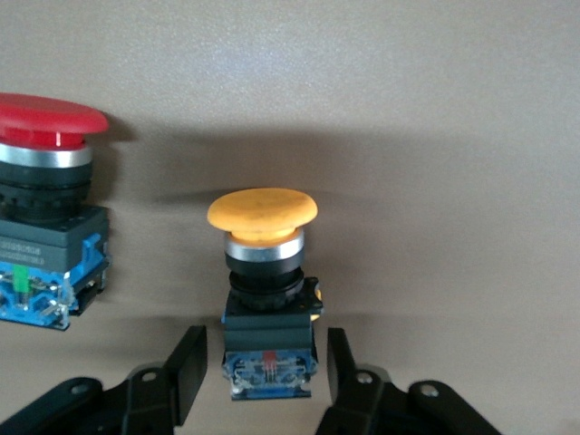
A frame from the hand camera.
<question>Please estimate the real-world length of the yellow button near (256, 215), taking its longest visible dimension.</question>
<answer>approx. 3.7 cm</answer>
